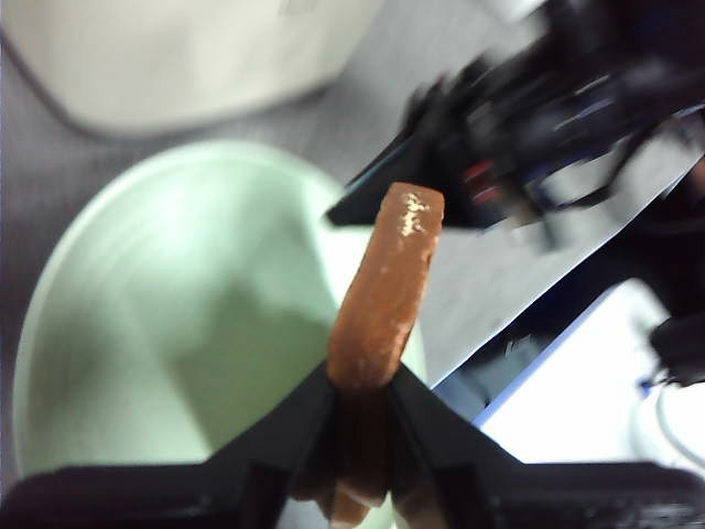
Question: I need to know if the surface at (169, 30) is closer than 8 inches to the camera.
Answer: No

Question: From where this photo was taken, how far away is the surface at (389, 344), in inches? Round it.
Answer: Approximately 4 inches.

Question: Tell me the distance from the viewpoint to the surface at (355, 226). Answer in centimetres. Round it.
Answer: About 25 centimetres from the camera.

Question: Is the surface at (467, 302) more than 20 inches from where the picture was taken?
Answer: No

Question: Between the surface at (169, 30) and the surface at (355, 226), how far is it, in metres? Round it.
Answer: They're about 0.14 metres apart.

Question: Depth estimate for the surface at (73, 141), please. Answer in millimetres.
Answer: I'd say 335 millimetres.

